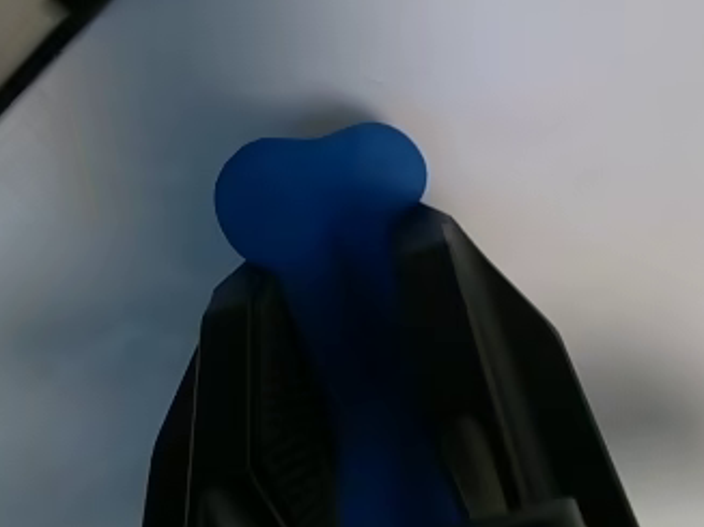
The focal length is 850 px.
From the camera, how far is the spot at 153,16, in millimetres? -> about 147 millimetres
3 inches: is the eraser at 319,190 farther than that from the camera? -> yes
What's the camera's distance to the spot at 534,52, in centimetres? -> about 13.0 centimetres
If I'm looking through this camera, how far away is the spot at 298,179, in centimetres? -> about 12.4 centimetres
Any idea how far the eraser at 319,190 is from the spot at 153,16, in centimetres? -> about 5.1 centimetres
